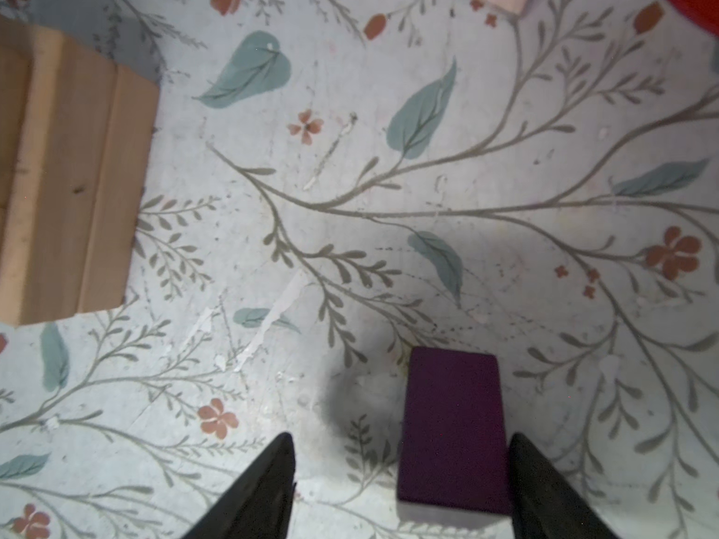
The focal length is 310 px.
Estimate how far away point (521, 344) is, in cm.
10.3
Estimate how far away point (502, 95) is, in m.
0.100
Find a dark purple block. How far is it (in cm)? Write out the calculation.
Location: (453, 459)
Opposite edges: (403, 425), (505, 435)
Size in pixels = sqrt((505 - 403)**2 + (435 - 425)**2) = 102 px
True size ~ 2.9 cm
Depth = focal length * true size / size in pixels = 310 * 2.9 / 102 = 8.8 cm
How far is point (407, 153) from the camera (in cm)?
10.4
